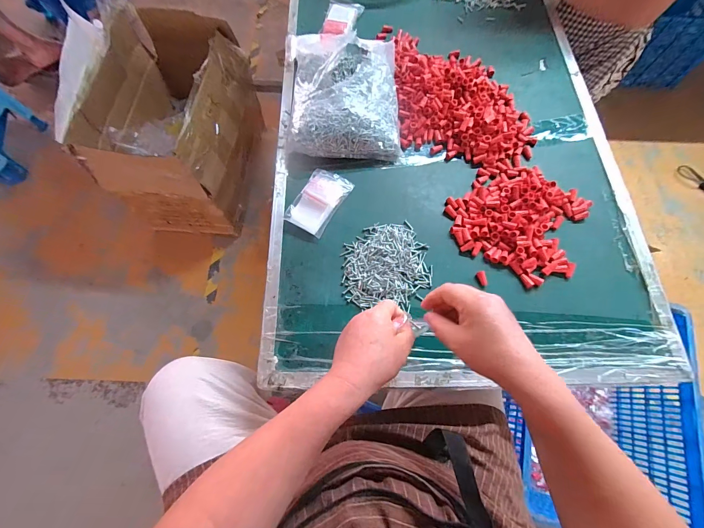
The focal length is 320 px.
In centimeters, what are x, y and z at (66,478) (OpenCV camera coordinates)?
(-107.2, 80.5, 119.8)

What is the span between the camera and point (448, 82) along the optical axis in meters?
0.61

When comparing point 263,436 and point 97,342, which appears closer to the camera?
point 263,436

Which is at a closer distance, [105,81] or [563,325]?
[563,325]

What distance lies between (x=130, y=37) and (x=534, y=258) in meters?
1.53

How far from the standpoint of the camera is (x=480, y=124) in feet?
1.87

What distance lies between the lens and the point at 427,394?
0.54 metres

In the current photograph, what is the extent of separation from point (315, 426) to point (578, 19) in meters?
0.99

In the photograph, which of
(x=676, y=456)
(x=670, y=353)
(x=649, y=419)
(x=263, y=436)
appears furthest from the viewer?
(x=649, y=419)

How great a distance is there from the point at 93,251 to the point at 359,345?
148.8cm

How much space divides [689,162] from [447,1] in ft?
4.98

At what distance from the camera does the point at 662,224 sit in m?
1.39

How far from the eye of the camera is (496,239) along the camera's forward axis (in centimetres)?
50.6

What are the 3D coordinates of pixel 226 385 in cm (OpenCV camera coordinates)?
(-21.0, 20.3, 53.4)

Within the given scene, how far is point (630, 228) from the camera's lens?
0.52m

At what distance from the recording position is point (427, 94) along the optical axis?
59.3 centimetres

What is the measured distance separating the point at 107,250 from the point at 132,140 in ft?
1.56

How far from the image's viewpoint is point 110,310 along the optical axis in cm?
129.7

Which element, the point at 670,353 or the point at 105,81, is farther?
the point at 105,81

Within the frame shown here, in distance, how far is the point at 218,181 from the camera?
1.10m

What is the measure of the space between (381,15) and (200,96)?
2.024 ft

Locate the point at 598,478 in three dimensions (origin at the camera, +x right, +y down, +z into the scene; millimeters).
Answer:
(201, 176, 261)

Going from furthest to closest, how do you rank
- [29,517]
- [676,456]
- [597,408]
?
[29,517], [597,408], [676,456]
